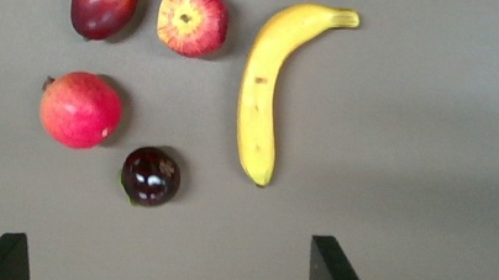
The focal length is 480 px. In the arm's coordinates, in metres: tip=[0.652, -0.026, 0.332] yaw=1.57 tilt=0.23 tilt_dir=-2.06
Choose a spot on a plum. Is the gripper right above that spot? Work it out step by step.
Plum: pixel (152, 175)
Going straight down, the gripper lands at: (252, 149)
Error right in the picture ≈ -0.096 m
Error up in the picture ≈ -0.025 m
Picture right, in the arm's axes = (cos(yaw), sin(yaw)) = (cos(1.57), sin(1.57)) = (0.001, 1.000)
Picture up, in the arm's axes = (-sin(yaw), cos(yaw)) = (-1.000, 0.001)
Move = error right * picture right + error up * picture up = -0.096 * (0.001, 1.000) + (-0.025) * (-1.000, 0.001) = (0.025, -0.096) m
Goal = tip + move = (0.652, -0.026) + (0.025, -0.096) = (0.677, -0.122) m
Distance to move = sqrt(0.025^2 + (-0.096)^2) = 0.099 m
Lined up (within 0.02 m)? 0.099 >= 0.02, so no
